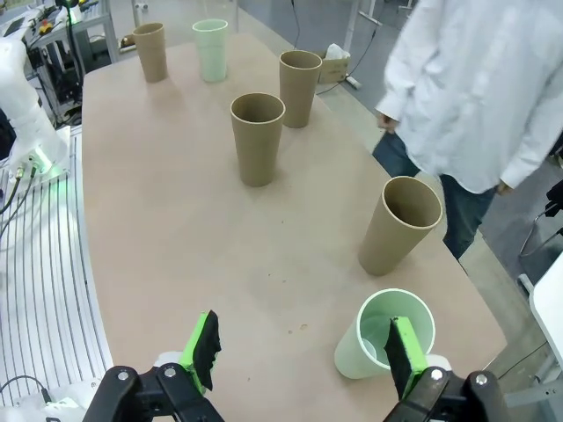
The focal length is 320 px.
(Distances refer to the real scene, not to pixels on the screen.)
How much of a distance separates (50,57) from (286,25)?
2.421 metres

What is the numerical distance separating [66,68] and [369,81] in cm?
256.9

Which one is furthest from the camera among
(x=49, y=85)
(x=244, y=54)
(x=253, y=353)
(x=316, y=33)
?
(x=316, y=33)

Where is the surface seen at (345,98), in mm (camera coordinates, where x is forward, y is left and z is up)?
(2349, -496, 948)

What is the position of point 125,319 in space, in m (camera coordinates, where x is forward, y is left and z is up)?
(0.433, 0.243, -0.156)

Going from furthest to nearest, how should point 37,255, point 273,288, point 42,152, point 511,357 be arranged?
point 511,357, point 42,152, point 37,255, point 273,288

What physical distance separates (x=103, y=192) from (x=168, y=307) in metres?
0.291

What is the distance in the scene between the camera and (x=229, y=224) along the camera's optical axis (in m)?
0.546

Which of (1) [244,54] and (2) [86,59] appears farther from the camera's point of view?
(2) [86,59]

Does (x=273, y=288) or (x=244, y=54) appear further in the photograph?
(x=244, y=54)

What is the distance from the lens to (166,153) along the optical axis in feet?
2.091

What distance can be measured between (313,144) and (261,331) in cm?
41.5

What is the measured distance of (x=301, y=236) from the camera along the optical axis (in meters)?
0.543

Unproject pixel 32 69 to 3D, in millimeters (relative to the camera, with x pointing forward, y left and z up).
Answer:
(1635, 1854, 1109)

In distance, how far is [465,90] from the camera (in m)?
0.568

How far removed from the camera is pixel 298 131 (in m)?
0.700

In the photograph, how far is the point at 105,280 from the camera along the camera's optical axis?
465 mm

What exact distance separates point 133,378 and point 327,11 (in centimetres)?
306.6

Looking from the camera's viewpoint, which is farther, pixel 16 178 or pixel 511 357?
pixel 511 357

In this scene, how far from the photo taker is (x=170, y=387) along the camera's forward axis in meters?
0.080

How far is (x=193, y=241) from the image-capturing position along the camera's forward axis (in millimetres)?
522

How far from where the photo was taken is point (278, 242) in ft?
1.746

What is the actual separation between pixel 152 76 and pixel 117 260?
56.4 cm
